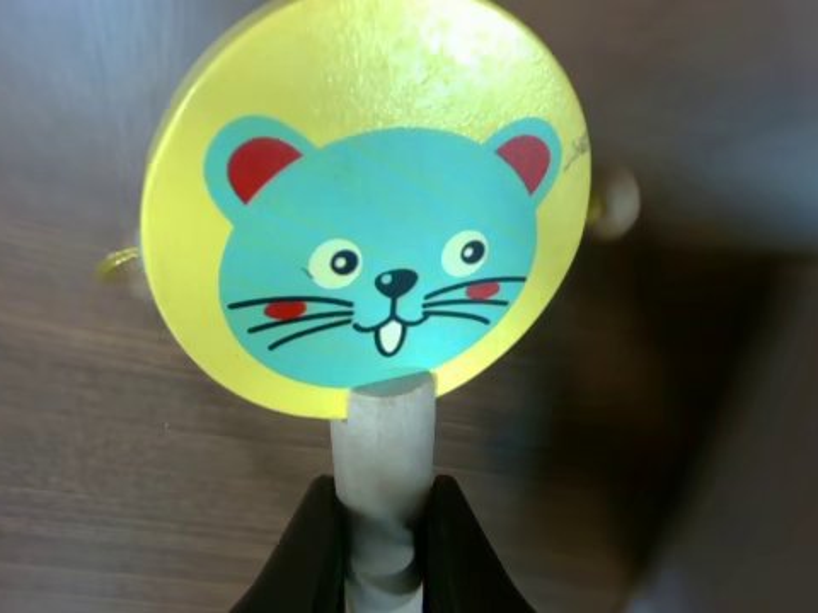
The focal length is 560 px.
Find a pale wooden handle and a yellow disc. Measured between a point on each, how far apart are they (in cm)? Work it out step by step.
Pale wooden handle: pixel (385, 433), depth ≈ 7.3 cm
Yellow disc: pixel (374, 205), depth ≈ 5.8 cm
Gap in the image plane ≈ 2.7 cm
Depth gap = 7.3 − 5.8 = 1.5 cm
Distance = √(gap in the image plane² + depth gap²) = √(2.7² + 1.5²) = 3.1 cm
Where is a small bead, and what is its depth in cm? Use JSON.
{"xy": [619, 205], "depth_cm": 14.8}
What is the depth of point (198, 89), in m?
0.048
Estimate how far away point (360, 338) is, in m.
0.067
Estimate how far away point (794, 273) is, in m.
0.157
